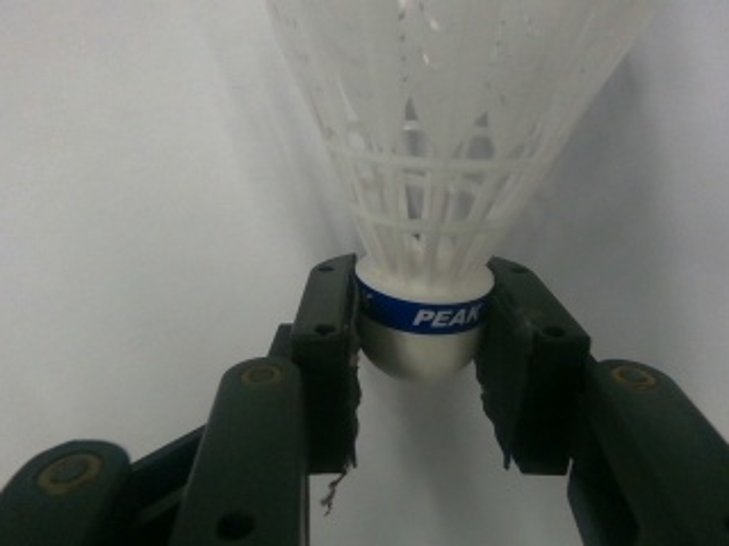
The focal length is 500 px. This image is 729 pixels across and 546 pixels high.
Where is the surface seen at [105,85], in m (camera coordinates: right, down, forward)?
(-0.057, -0.042, 0.109)

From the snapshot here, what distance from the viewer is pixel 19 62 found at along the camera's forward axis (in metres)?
0.108

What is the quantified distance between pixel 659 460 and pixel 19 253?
13.2cm

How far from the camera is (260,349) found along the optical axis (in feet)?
0.401

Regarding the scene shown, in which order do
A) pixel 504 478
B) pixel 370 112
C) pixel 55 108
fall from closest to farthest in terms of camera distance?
pixel 370 112 → pixel 55 108 → pixel 504 478

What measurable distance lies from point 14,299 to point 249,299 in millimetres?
56

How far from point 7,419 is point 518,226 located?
0.446ft

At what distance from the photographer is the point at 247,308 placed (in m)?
0.120

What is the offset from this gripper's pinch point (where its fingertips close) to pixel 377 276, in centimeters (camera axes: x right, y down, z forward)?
(-0.8, -0.6, -3.4)

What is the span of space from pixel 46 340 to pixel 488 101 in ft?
0.388

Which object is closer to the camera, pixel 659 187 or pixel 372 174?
pixel 372 174

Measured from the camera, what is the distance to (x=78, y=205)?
115 mm

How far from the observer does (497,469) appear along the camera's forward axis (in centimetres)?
13.0

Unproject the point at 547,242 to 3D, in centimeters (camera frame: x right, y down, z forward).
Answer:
(4.4, -0.7, 11.8)

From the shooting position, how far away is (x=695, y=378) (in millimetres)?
126

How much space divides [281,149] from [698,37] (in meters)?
0.097

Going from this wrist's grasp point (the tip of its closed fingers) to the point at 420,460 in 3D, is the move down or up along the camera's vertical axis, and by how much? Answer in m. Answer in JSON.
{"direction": "down", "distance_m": 0.043}

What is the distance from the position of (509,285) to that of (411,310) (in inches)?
0.76

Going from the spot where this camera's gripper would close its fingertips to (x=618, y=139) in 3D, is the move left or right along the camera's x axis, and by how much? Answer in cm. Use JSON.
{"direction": "right", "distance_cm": 4.9}

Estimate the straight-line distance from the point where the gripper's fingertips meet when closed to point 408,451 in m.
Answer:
0.043

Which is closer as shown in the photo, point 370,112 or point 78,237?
point 370,112

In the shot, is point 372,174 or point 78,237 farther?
point 78,237

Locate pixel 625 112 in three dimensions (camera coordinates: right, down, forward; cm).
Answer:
(6.0, -3.7, 11.2)

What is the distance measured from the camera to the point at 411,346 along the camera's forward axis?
0.080 meters

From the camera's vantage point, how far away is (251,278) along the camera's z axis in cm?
11.9

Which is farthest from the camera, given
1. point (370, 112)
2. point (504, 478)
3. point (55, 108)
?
point (504, 478)

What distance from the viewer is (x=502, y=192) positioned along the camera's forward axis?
2.58 inches
